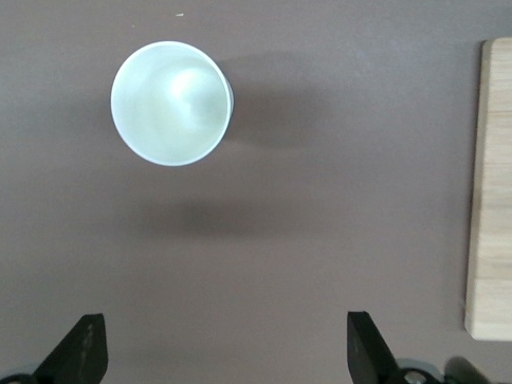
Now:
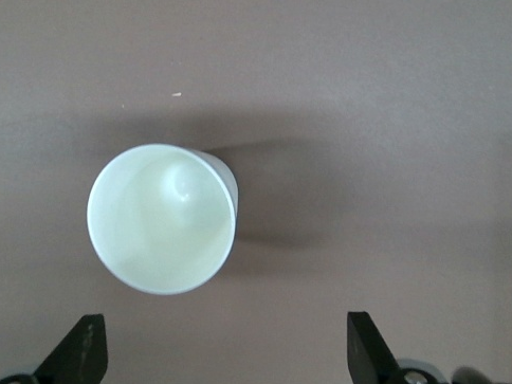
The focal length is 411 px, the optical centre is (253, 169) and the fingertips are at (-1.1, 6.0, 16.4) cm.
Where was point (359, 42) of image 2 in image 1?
out of view
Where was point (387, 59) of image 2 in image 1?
out of view
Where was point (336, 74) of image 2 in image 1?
out of view
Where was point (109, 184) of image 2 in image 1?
[130, 77]
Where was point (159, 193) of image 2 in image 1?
[168, 99]
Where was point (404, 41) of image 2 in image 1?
out of view
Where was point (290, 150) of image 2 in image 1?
[277, 63]
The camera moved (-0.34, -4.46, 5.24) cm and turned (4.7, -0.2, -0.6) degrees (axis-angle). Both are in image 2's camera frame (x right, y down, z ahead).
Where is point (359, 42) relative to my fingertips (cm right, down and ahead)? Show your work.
In image 1: out of view, so can't triangulate
Estimated depth ≈ 26.1 cm
Right of the camera = (x - centre x) × depth / focal length = (359 - 253) × 26.1 / 411 = 6.7 cm
Down from the camera = (y - centre y) × depth / focal length = (42 - 169) × 26.1 / 411 = -8.1 cm
Offset = (right, down, depth) - fingertips = (6.7, -8.1, 26.1) - (-1.1, 6.0, 16.4) = (7.8, -14.1, 9.7) cm
Between the fingers? no
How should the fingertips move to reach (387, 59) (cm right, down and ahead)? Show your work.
In image 1: out of view, so can't triangulate
Estimated depth ≈ 26.0 cm
Right of the camera = (x - centre x) × depth / focal length = (387 - 253) × 26.0 / 411 = 8.5 cm
Down from the camera = (y - centre y) × depth / focal length = (59 - 169) × 26.0 / 411 = -7.0 cm
Offset = (right, down, depth) - fingertips = (8.5, -7.0, 26.0) - (-1.1, 6.0, 16.4) = (9.6, -13.0, 9.6) cm
Between the fingers? no
